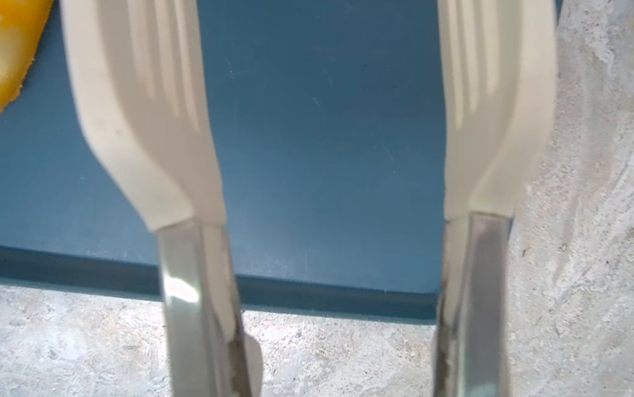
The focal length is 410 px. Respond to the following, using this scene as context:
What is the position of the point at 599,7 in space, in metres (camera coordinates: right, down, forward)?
(0.142, -0.090, 0.191)

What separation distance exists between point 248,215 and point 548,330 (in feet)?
0.577

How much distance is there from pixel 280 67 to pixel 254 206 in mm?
60

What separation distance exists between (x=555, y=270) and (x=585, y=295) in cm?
2.5

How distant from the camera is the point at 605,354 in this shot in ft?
0.774

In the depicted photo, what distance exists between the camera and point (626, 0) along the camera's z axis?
19.2 centimetres

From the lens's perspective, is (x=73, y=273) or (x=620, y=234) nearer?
(x=73, y=273)

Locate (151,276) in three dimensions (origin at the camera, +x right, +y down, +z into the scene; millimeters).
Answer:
(-74, 32, 194)

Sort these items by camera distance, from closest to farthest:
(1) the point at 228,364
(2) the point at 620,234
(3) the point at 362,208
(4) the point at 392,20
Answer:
(1) the point at 228,364 → (4) the point at 392,20 → (3) the point at 362,208 → (2) the point at 620,234

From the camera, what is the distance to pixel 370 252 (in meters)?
0.204

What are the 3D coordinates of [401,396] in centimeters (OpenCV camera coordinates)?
(4.6, 9.8, 22.7)

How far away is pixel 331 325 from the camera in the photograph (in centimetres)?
21.4

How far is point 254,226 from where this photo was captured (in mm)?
195

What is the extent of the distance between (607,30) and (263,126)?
0.179m

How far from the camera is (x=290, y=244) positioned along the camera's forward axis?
199mm

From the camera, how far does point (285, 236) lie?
0.198m

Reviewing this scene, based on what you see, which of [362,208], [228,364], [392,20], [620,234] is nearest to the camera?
[228,364]

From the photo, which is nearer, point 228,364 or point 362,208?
point 228,364

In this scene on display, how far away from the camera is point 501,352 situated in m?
0.061

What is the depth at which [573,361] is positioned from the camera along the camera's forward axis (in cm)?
23.4

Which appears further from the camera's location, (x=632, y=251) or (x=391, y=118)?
(x=632, y=251)

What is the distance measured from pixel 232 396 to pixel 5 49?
6.10 inches

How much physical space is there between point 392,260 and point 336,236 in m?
0.031
